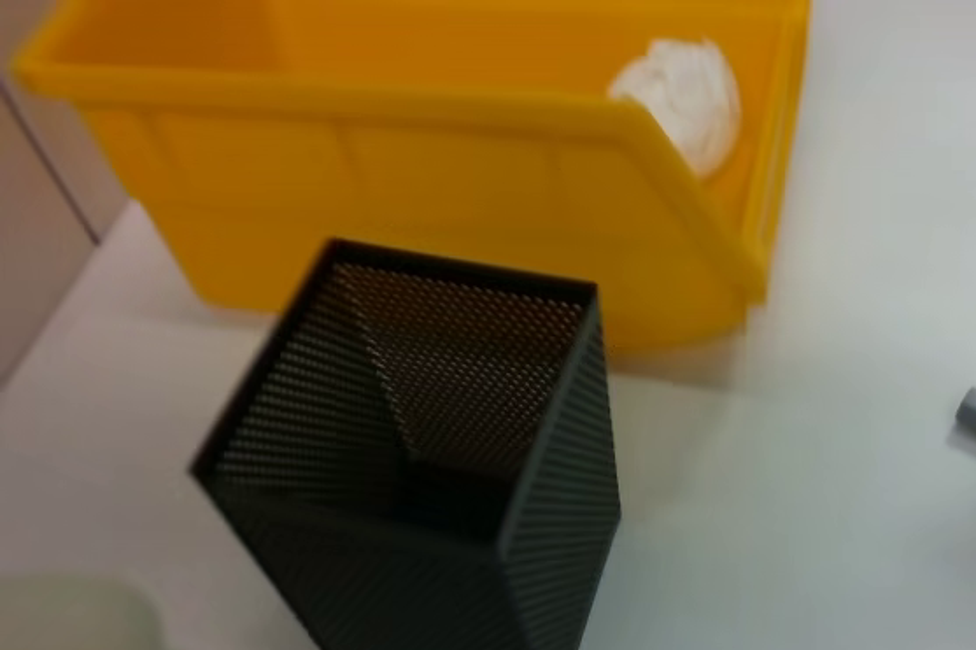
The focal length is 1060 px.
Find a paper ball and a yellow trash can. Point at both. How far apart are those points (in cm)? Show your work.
Paper ball: pixel (678, 97), depth ≈ 36.6 cm
Yellow trash can: pixel (438, 158), depth ≈ 30.2 cm
Offset across the image ≈ 8.4 cm
Depth offset = 36.6 − 30.2 = 6.4 cm
Distance = √(offset across the image² + depth offset²) = √(8.4² + 6.4²) = 10.6 cm
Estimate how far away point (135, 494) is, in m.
0.360
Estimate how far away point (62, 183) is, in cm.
41.2
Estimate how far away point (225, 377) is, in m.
0.386
